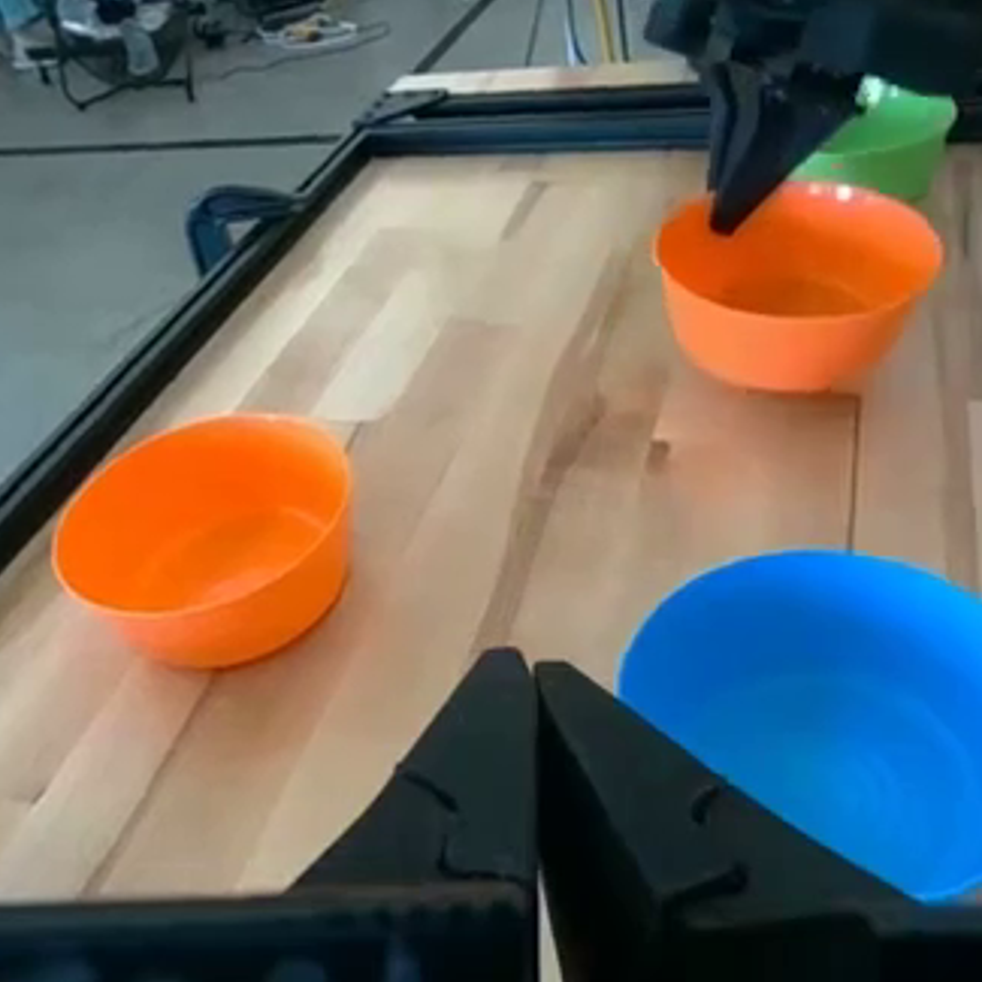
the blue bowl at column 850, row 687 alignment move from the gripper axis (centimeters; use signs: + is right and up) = [+11.9, -10.2]
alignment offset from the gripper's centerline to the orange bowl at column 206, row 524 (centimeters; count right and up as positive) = [-12.2, -9.2]
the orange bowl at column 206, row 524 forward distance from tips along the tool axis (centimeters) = 31.7
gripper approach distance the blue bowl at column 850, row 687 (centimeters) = 18.7
